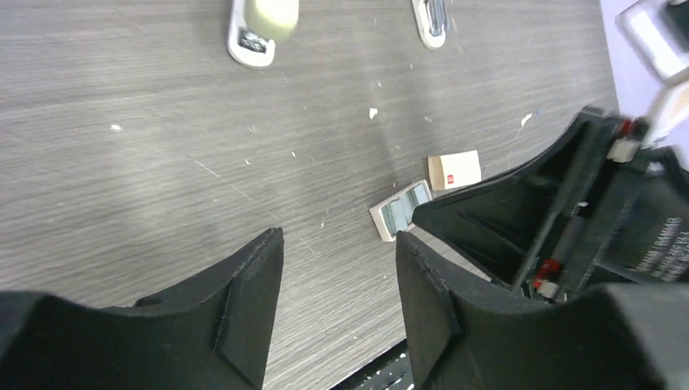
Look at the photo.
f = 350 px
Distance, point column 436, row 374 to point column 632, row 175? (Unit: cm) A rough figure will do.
roughly 13 cm
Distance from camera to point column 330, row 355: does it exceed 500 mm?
no
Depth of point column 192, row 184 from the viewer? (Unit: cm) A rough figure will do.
roughly 21 cm
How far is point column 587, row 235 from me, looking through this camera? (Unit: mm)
roughly 166 mm
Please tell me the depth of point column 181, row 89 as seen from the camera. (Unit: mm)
roughly 213 mm
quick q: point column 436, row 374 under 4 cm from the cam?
no
